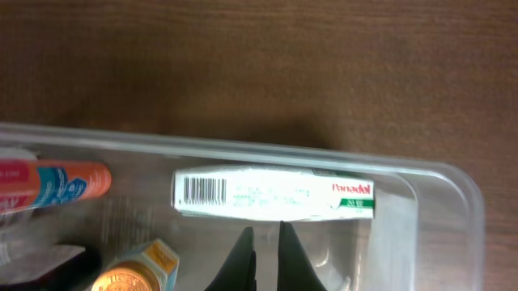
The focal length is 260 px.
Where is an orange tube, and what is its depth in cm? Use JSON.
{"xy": [40, 183], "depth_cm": 14.5}
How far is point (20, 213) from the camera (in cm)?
21.3
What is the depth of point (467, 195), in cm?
21.2
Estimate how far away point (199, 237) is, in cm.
21.1
